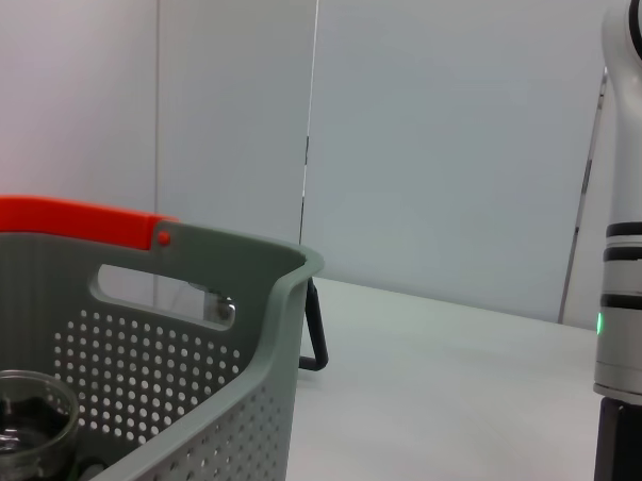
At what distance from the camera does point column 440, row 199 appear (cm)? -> 90.9 cm
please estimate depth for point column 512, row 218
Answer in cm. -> 88.0 cm
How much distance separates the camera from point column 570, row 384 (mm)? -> 681 mm
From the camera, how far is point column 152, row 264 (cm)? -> 42.0 cm
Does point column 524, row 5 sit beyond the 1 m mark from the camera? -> nope
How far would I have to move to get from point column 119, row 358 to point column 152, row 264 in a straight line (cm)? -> 7.2 cm
